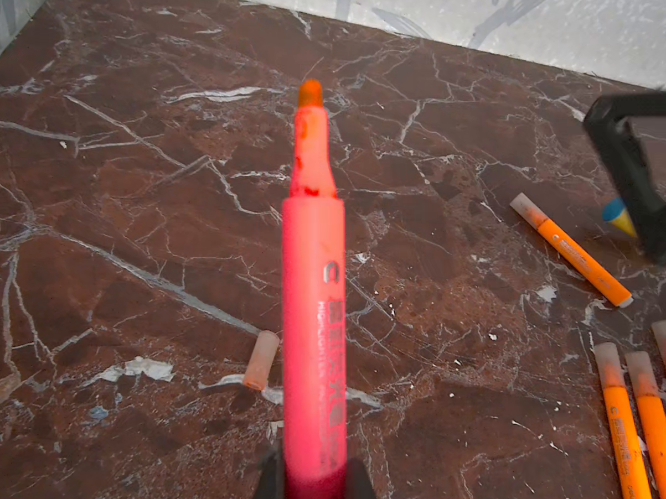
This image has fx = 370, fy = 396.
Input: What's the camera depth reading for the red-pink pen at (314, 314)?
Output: 7.8 centimetres
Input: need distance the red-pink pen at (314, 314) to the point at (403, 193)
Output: 31.5 centimetres
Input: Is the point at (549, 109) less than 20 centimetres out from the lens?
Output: no
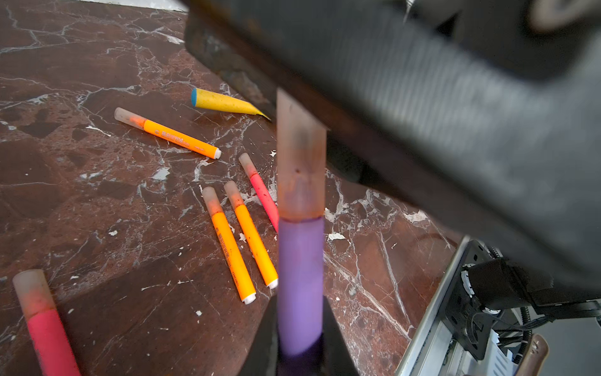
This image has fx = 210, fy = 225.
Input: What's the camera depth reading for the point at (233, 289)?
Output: 22.8 centimetres
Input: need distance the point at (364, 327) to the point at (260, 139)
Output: 29.1 centimetres
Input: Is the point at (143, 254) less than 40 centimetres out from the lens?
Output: yes
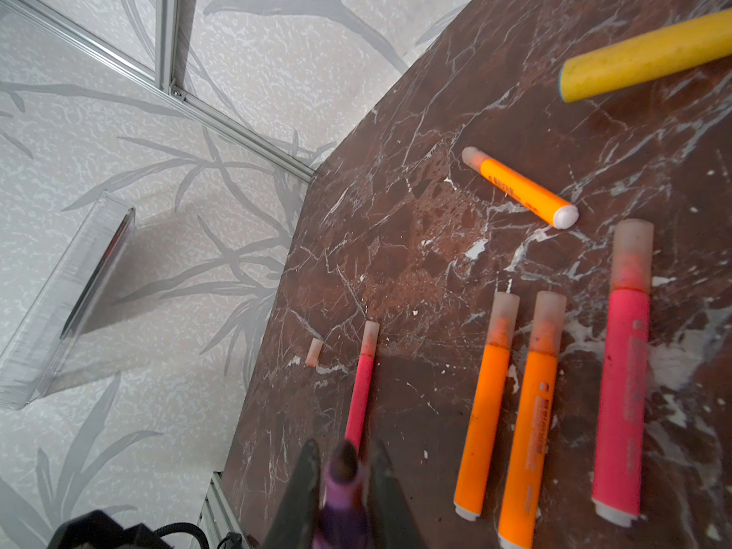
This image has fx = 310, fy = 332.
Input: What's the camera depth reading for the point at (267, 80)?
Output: 64.8 centimetres
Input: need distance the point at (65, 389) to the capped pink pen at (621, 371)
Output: 78.6 centimetres
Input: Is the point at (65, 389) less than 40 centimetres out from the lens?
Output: no
